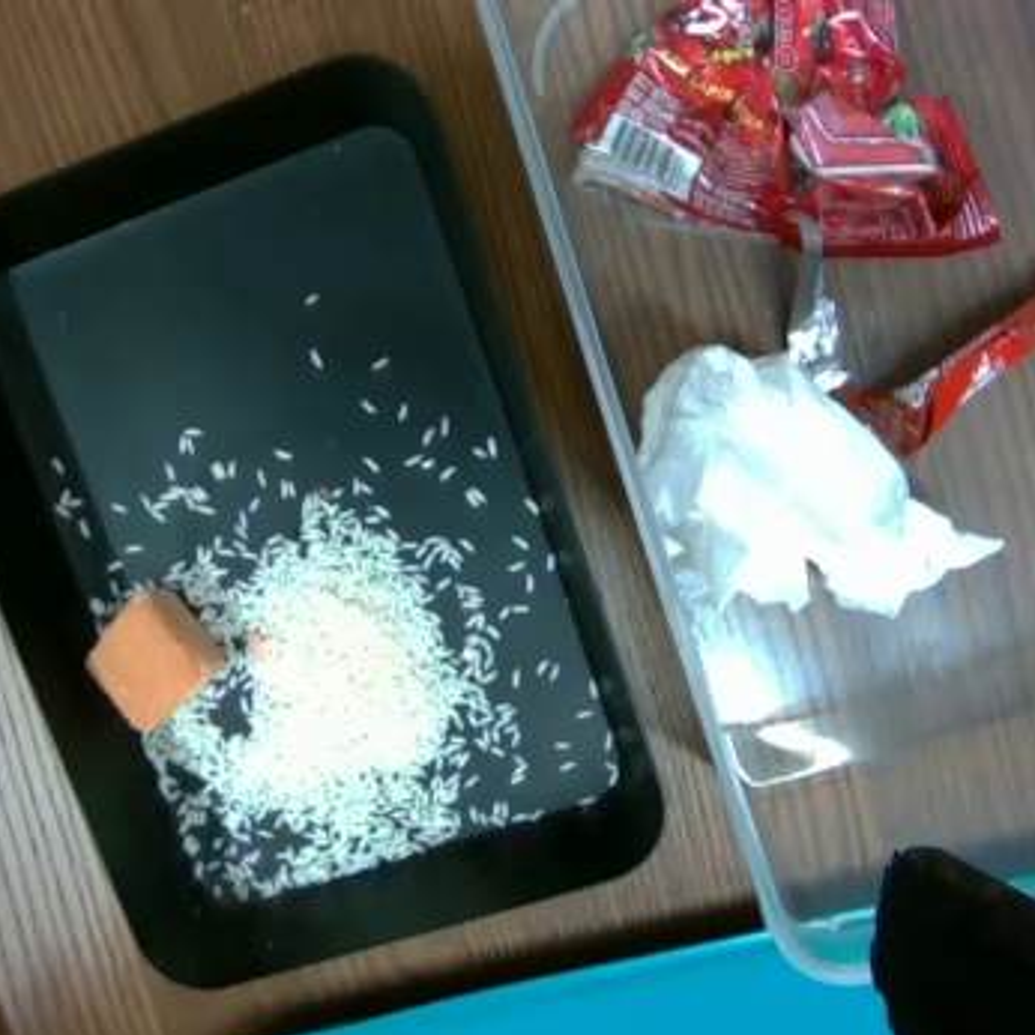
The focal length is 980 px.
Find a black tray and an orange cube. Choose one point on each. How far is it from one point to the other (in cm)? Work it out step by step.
Black tray: at (31, 273), depth ≈ 33.8 cm
Orange cube: at (151, 656), depth ≈ 33.2 cm
Difference across the image ≈ 14.0 cm
Depth difference = 33.8 - 33.2 = 0.6 cm
Total distance = sqrt(difference across the image^2 + depth difference^2) = sqrt(14.0^2 + 0.6^2) = 14.0 cm
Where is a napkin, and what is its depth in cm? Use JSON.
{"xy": [791, 510], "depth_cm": 27.8}
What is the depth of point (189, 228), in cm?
33.1
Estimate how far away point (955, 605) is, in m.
0.330
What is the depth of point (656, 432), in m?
0.261
